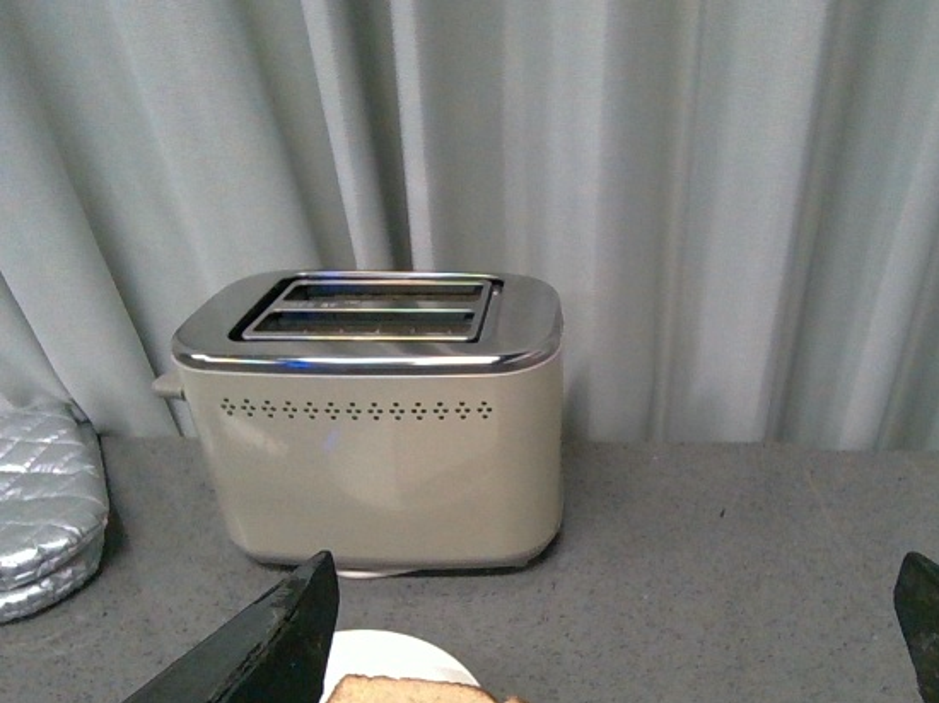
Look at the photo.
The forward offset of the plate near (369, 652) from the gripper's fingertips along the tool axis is 21.5 centimeters.
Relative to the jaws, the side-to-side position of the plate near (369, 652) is 11.9 centimeters left.
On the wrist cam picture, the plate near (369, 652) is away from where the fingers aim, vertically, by 26.7 centimeters down.
